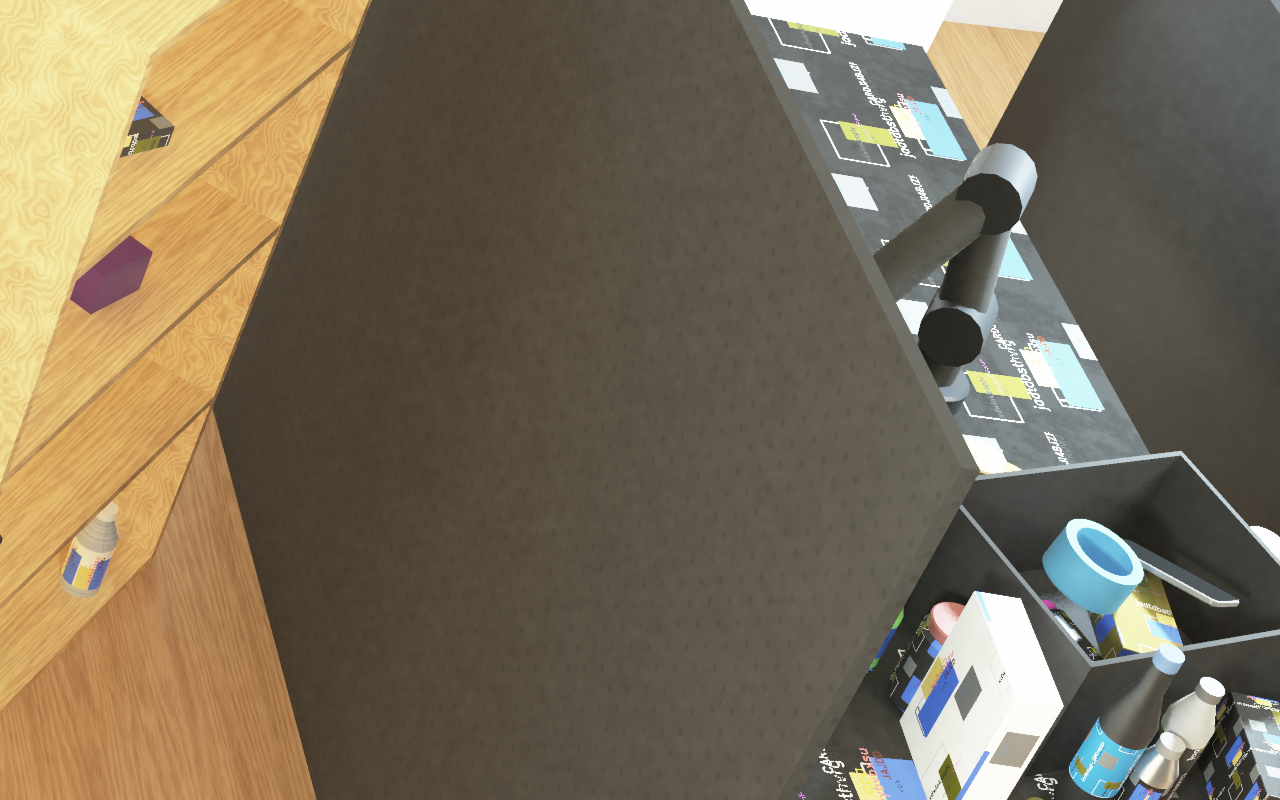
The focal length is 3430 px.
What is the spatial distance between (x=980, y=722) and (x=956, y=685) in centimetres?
7.3

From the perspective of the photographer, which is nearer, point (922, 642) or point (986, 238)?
point (922, 642)

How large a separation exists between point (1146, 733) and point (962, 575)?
28.6 centimetres

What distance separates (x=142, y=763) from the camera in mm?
4491

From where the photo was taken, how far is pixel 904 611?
3896 millimetres

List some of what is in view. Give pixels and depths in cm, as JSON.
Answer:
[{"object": "box", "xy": [981, 704], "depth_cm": 359.1}, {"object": "phone", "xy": [1182, 578], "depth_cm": 392.0}]

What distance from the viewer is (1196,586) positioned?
12.825 ft

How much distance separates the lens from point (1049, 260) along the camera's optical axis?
5.03 m

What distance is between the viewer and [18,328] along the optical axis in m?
3.76

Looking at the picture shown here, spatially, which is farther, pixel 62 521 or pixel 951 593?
pixel 62 521

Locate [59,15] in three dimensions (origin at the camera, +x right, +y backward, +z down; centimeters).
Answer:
(-60.3, -355.8, -39.9)

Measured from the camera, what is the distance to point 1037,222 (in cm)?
507.1

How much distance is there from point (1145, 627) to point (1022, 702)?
38.7cm

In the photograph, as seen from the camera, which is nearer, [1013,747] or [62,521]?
[1013,747]

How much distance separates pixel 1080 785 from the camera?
12.194 ft

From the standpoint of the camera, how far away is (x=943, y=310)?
418.2 centimetres

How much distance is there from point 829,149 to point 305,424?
820mm

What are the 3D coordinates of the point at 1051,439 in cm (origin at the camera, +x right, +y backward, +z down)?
(51.9, -432.6, 5.0)
